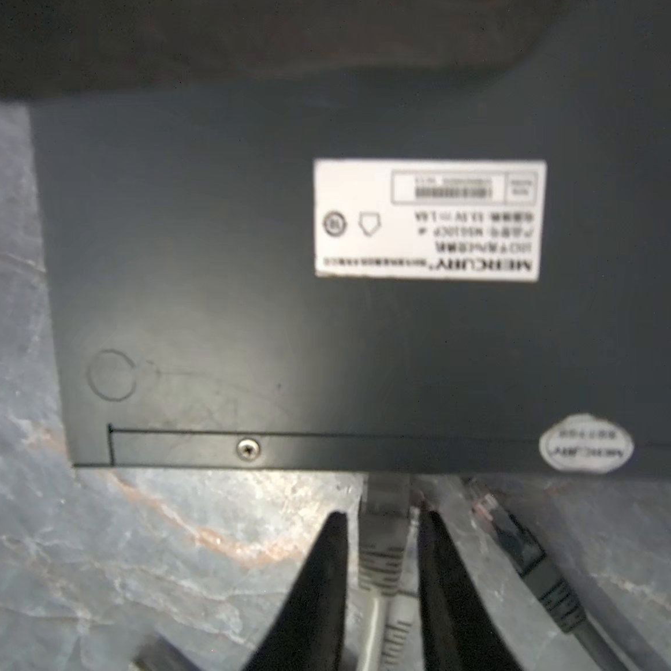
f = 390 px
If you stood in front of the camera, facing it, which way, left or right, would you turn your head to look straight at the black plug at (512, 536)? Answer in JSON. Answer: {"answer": "left"}
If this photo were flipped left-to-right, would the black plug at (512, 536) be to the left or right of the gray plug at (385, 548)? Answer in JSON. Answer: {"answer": "left"}
